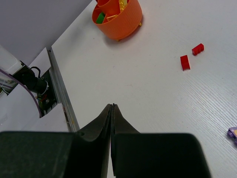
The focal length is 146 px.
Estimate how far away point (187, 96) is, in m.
0.319
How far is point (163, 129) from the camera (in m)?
0.319
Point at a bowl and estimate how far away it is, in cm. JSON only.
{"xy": [124, 24], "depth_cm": 43.0}
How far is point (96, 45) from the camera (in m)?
0.565
